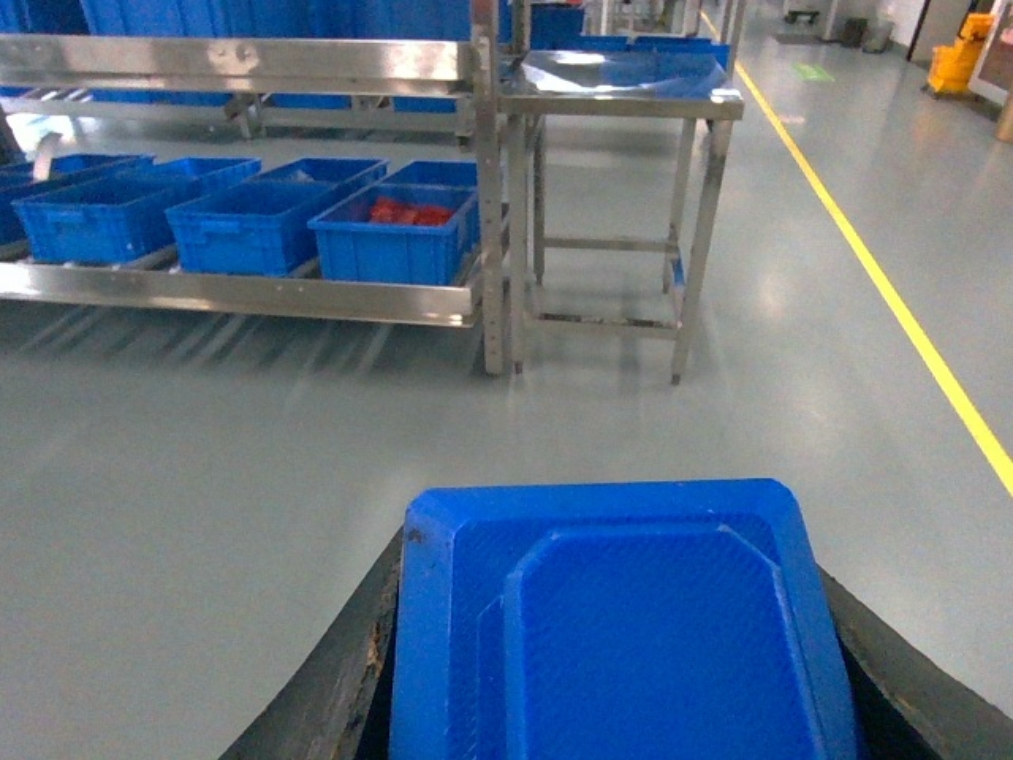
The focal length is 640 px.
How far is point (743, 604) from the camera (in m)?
0.068
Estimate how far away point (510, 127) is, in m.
1.475
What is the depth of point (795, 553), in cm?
7.0
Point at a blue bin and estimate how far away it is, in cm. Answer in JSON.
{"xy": [360, 252], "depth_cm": 156.8}
